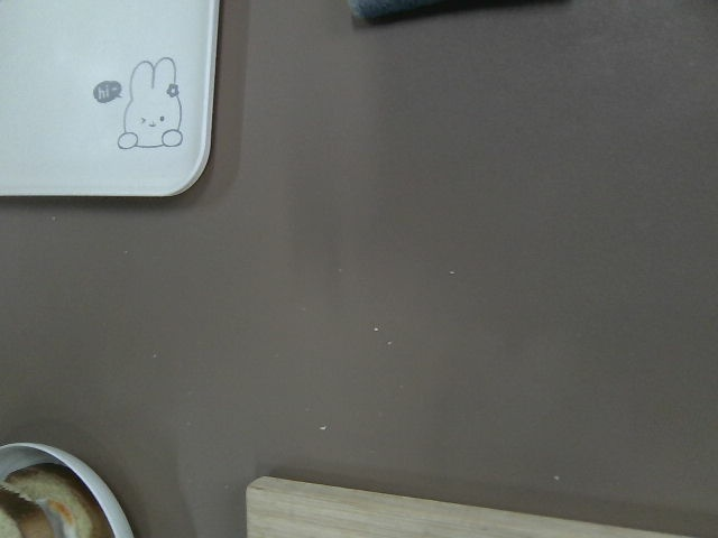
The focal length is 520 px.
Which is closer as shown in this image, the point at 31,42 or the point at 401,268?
the point at 401,268

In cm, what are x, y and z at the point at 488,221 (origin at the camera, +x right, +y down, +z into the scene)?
(6.9, -2.5, 27.7)

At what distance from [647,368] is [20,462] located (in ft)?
1.44

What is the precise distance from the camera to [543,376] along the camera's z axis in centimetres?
26.5

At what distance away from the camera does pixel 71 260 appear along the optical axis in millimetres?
401

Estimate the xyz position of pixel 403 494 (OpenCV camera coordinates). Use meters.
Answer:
(0.024, 0.128, 0.292)

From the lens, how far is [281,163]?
1.078 ft

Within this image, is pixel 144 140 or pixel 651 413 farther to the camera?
pixel 144 140

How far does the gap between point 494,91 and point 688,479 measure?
21.2 centimetres

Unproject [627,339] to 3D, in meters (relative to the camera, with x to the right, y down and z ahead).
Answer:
(0.129, 0.035, 0.250)

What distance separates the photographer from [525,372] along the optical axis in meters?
0.27

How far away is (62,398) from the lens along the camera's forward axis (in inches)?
15.83

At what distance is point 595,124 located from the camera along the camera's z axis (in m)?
0.26

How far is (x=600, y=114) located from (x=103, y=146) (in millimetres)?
338

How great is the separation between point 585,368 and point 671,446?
51mm

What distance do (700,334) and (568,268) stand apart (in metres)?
0.07

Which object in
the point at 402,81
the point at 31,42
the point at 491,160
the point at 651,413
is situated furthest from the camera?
the point at 31,42

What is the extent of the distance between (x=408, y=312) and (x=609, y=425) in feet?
0.38

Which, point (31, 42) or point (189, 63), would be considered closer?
point (189, 63)

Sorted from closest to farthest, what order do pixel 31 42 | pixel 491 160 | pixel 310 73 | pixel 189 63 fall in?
pixel 491 160, pixel 310 73, pixel 189 63, pixel 31 42

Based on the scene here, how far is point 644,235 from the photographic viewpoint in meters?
0.25

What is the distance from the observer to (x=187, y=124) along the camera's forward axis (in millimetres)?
356

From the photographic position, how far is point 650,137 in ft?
0.81
